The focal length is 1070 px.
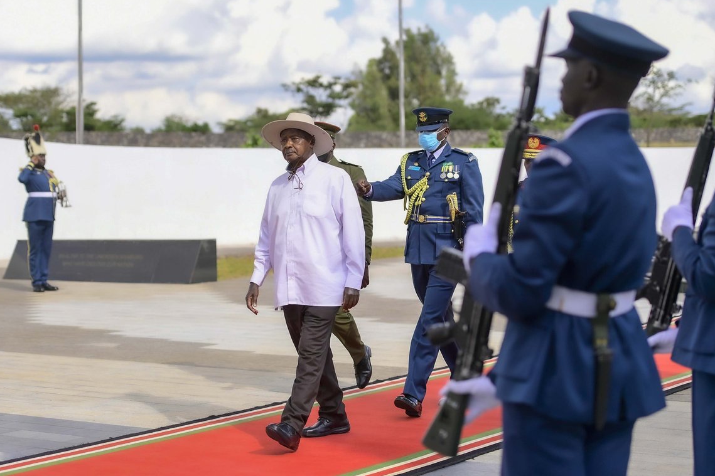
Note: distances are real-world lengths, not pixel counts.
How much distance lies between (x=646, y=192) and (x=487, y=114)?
69.8m

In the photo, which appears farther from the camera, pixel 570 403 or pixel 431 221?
pixel 431 221

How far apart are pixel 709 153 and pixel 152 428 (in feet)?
13.1

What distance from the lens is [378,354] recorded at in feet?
32.0

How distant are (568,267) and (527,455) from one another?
1.72 ft

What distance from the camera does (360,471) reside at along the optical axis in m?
5.54

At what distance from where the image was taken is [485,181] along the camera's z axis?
27955 millimetres

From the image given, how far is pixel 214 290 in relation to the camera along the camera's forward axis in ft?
52.9

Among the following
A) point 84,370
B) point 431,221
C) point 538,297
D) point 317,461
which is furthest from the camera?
point 84,370

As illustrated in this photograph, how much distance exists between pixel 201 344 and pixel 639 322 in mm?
7741

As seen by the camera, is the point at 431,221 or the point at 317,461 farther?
the point at 431,221

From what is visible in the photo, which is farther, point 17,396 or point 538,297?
point 17,396

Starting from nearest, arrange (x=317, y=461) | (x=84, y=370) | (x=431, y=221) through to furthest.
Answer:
(x=317, y=461)
(x=431, y=221)
(x=84, y=370)

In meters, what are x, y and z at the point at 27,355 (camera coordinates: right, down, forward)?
(-2.99, 1.07, 9.73)

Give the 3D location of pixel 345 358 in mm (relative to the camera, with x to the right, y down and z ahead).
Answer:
(-106, 1076, 9596)

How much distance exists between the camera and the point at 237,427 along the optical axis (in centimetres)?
665

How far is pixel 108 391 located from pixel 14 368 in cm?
146

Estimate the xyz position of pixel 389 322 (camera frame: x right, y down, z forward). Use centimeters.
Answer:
(36, 96, 1222)

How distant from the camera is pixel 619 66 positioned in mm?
2962

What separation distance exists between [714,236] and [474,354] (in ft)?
3.57

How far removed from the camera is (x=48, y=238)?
622 inches

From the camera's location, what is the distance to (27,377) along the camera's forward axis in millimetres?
8588

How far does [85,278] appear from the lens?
57.9ft
